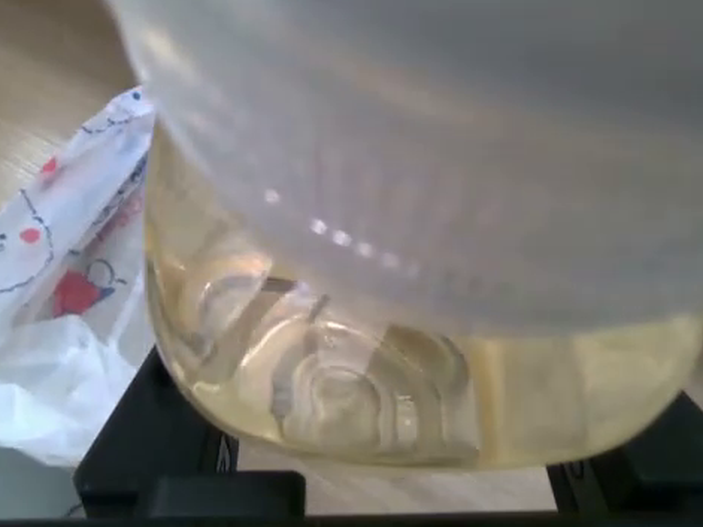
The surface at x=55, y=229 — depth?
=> 343 mm
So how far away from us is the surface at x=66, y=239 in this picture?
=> 347 mm
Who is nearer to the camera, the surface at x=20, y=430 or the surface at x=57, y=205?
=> The surface at x=20, y=430
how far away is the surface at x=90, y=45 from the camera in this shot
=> 497 mm
